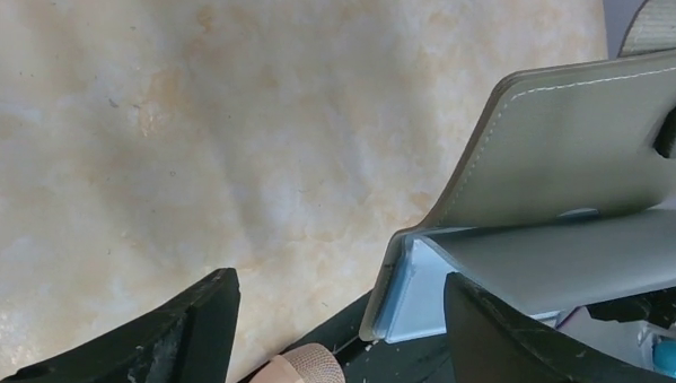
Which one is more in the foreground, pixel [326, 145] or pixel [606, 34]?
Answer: pixel [326, 145]
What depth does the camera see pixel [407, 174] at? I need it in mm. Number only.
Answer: 389
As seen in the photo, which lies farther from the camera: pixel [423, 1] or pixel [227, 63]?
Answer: pixel [423, 1]
